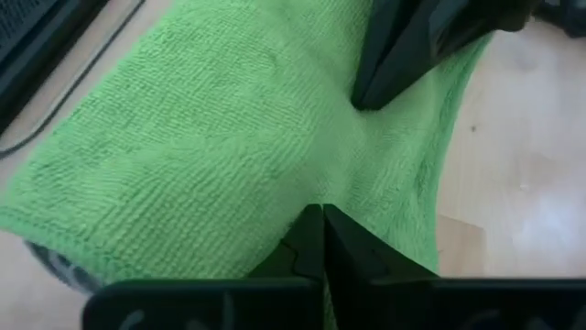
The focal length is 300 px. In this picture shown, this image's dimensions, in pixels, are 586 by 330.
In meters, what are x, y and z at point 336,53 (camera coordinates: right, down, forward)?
(0.019, -0.053, 0.139)

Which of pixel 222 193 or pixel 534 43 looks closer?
pixel 222 193

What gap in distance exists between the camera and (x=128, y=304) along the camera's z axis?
1.39 inches

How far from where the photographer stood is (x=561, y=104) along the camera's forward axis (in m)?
0.298

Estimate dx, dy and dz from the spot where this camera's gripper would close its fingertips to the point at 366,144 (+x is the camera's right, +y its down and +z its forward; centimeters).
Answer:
(2.3, -3.0, 2.9)

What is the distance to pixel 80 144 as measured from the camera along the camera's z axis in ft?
0.289

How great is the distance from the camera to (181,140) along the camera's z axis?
0.316ft

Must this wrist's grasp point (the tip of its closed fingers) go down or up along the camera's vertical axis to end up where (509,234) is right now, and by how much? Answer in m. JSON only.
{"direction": "down", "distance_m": 0.034}

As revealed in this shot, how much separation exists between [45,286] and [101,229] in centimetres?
13.8

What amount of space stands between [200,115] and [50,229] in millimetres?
53

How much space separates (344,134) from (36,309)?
19.1cm

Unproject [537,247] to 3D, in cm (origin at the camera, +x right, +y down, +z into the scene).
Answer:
(19.3, 6.3, 23.3)

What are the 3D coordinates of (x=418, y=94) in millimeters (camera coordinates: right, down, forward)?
(66, -39, 159)

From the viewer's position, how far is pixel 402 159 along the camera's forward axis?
141 millimetres

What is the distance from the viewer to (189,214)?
0.281ft

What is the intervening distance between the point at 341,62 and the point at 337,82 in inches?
0.49

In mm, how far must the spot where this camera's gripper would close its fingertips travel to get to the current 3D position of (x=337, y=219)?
20

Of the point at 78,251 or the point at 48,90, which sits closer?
the point at 78,251

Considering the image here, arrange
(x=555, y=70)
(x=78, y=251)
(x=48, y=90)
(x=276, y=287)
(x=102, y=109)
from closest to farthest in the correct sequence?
1. (x=276, y=287)
2. (x=78, y=251)
3. (x=102, y=109)
4. (x=48, y=90)
5. (x=555, y=70)

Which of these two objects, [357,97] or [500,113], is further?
[500,113]

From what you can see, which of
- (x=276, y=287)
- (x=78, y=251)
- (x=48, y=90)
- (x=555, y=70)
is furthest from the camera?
(x=555, y=70)

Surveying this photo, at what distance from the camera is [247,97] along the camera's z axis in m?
0.111

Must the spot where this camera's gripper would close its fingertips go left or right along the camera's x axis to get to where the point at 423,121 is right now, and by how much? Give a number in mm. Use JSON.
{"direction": "right", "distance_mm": 58}

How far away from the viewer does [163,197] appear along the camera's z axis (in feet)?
0.275

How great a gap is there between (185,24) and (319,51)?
5.7cm

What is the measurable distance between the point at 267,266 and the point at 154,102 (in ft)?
0.232

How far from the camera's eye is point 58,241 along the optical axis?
75 mm
